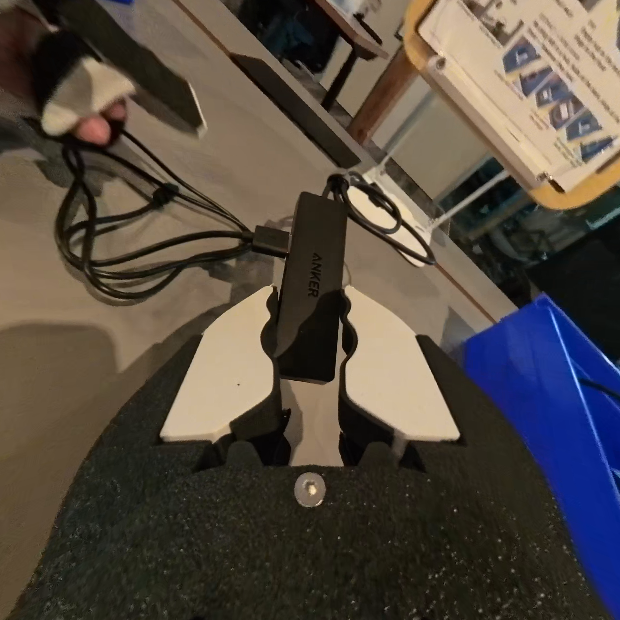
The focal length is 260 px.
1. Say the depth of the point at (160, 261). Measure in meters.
0.174
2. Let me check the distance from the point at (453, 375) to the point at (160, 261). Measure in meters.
0.180
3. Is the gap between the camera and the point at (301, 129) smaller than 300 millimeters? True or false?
false
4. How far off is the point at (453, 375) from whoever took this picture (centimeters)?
7.7
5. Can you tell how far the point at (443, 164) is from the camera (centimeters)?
321.0
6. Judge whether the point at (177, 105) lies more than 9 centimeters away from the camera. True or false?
true
